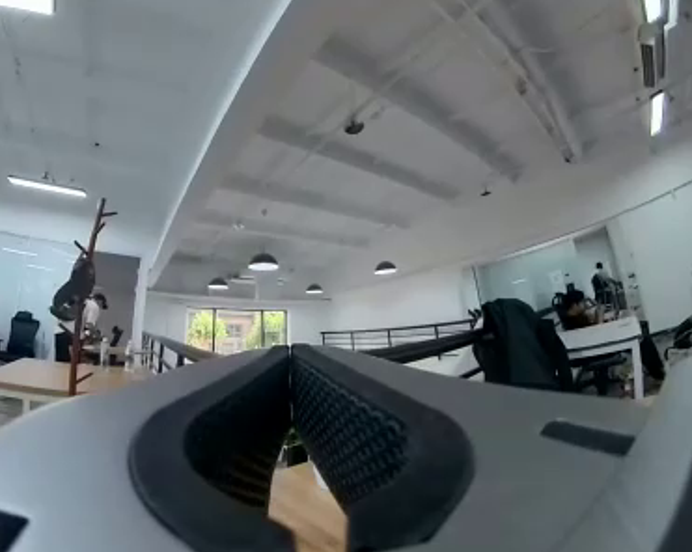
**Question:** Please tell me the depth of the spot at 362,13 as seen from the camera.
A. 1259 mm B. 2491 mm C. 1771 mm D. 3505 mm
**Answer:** C. 1771 mm

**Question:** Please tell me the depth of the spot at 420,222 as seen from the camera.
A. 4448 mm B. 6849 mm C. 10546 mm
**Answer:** B. 6849 mm

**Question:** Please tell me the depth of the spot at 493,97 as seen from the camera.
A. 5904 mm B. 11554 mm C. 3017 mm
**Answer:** C. 3017 mm

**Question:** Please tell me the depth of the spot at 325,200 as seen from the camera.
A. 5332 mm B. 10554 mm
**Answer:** A. 5332 mm

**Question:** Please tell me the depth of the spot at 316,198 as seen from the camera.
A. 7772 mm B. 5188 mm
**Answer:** B. 5188 mm

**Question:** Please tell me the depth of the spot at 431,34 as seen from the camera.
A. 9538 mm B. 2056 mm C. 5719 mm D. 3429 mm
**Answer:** B. 2056 mm

